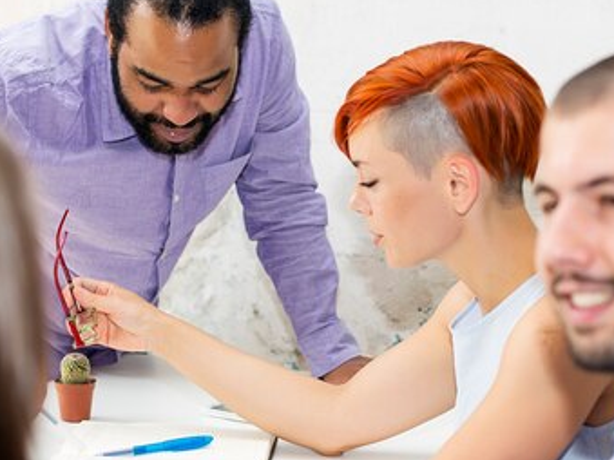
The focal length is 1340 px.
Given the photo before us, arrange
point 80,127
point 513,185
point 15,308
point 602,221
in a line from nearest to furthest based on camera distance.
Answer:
point 15,308
point 602,221
point 513,185
point 80,127

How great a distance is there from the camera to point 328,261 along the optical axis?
8.59ft

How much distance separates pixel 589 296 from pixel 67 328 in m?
1.34

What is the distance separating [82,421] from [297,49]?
1060 millimetres

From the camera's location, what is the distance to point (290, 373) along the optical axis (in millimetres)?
2163

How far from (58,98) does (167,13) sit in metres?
0.30

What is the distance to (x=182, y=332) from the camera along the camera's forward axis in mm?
2220

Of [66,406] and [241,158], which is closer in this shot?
[66,406]

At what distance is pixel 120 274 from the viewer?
8.34ft

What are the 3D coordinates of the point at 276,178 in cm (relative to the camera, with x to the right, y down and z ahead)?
(-6, -10, 260)

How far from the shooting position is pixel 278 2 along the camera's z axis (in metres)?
2.86

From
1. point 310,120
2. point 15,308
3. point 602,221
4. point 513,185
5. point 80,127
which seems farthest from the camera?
point 310,120

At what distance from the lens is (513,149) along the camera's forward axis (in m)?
1.89

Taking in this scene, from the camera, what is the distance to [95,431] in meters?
2.08

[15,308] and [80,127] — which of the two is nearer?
[15,308]

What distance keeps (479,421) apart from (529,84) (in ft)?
1.70

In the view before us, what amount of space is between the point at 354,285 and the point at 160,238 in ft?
1.77

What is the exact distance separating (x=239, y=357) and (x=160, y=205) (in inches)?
17.4

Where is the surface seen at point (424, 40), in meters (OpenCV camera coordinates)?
(0.25, -0.40, 2.78)

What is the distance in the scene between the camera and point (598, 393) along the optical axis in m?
1.66

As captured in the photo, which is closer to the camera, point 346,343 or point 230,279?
point 346,343

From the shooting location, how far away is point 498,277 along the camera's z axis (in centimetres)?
189

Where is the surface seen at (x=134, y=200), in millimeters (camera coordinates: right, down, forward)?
(-315, -55, 2479)
